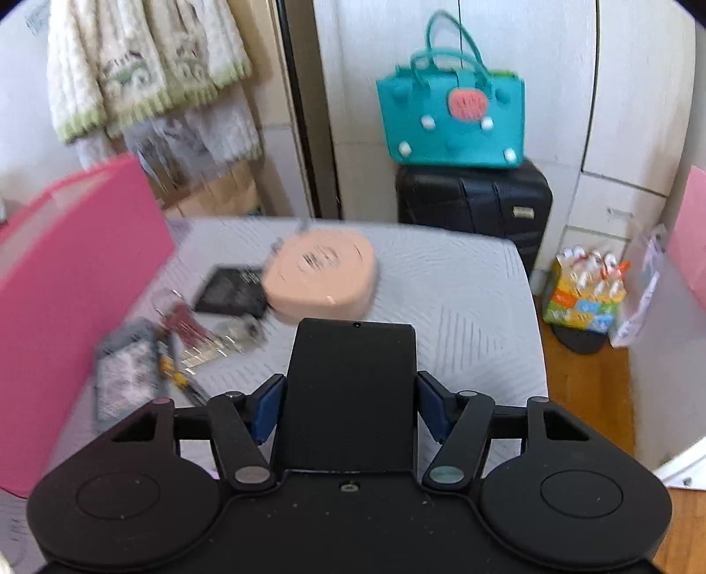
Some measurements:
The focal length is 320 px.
The surface at (346, 77) and the surface at (377, 137) are 8 in apart.
The distance between the lens and the surface at (377, 137) is 32 in.
The estimated depth of the surface at (329, 303) from the camera is 8 in.
The surface at (200, 247) lies at roughly 12 in from the camera.
